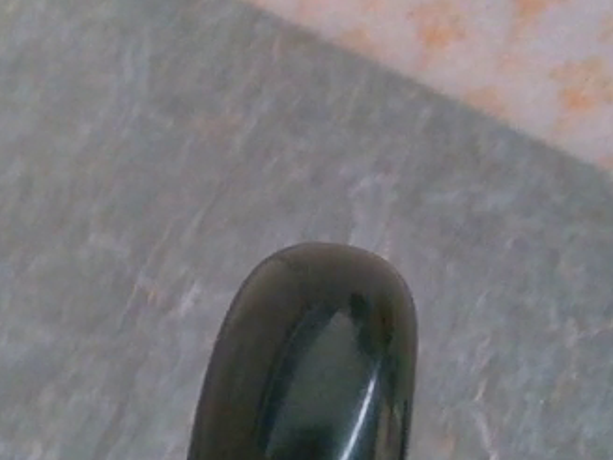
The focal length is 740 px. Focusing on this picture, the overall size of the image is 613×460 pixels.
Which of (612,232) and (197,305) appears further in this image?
(612,232)

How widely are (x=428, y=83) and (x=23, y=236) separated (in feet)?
1.448

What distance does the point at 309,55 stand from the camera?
68.1cm

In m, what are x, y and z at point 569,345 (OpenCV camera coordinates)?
(0.164, 0.072, 0.464)

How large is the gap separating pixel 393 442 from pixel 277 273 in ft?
0.064

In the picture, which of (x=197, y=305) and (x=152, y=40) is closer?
(x=197, y=305)

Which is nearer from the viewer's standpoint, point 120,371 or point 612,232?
point 120,371

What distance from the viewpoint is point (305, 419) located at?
6.2 centimetres

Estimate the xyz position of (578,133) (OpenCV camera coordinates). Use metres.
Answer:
(0.245, -0.086, 0.683)

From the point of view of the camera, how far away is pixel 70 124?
1.744ft

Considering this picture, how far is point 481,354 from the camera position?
44.2 centimetres

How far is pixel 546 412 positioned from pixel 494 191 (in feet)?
0.674

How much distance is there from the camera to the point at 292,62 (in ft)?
2.182

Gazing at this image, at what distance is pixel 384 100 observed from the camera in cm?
64.7

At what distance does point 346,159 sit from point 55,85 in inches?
9.12

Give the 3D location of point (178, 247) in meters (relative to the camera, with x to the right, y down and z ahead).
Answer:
(-0.080, 0.011, 0.457)

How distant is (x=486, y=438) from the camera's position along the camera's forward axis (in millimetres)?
395

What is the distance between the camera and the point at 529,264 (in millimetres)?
517

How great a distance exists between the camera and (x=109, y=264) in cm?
43.5

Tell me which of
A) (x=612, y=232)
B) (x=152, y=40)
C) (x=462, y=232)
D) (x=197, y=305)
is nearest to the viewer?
(x=197, y=305)

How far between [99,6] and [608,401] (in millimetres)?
533

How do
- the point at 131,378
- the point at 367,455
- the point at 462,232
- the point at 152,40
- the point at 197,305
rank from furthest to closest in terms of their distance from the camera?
the point at 152,40 → the point at 462,232 → the point at 197,305 → the point at 131,378 → the point at 367,455

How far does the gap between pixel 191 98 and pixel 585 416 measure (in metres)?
0.369
